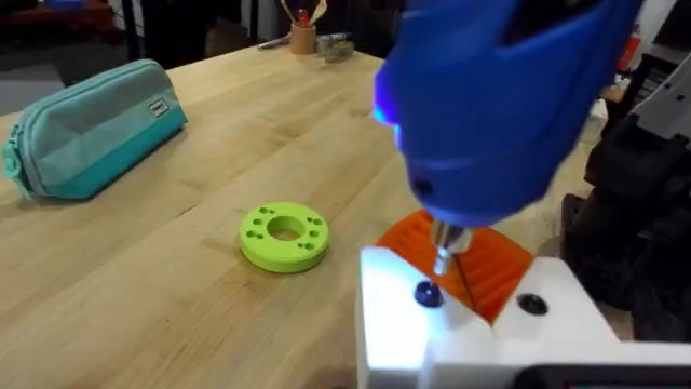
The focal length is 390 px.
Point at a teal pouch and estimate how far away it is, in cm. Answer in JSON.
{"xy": [92, 129], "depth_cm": 40.5}
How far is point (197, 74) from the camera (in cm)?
68.0
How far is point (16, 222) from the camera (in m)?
0.359
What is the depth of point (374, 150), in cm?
56.4
